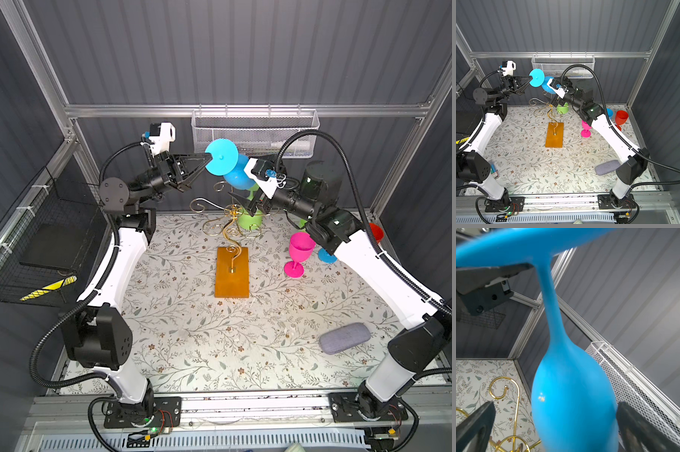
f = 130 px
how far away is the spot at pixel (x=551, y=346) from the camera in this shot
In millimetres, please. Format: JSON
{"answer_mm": 83}
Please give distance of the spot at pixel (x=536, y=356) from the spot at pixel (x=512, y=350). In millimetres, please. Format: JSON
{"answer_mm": 209}
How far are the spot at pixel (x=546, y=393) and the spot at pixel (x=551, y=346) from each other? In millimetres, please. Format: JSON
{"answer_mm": 30}
